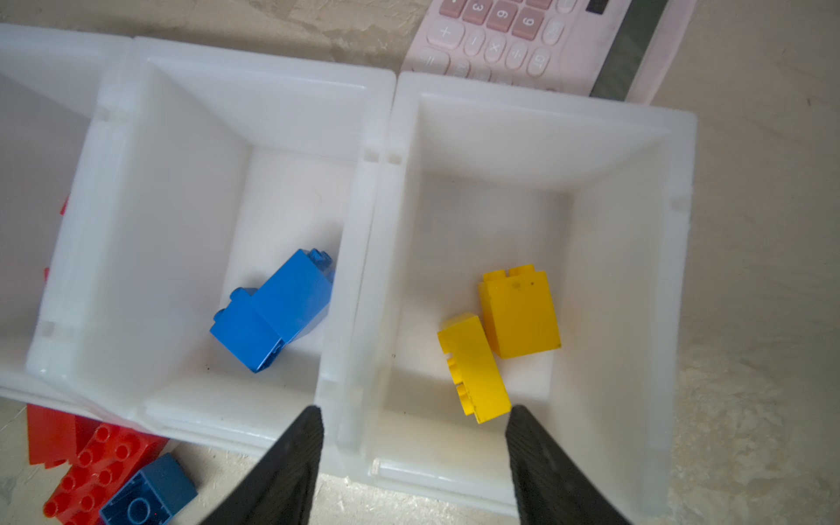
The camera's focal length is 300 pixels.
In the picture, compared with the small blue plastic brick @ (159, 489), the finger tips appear higher.
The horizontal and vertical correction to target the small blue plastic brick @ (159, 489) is 5.8 inches to the left and 4.0 inches down.
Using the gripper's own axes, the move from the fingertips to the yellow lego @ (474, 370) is 1.3 inches to the right, 1.2 inches down and 2.0 inches forward.
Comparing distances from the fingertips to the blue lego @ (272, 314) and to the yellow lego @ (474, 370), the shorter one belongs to the yellow lego.
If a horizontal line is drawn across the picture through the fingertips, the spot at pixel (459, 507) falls below it.
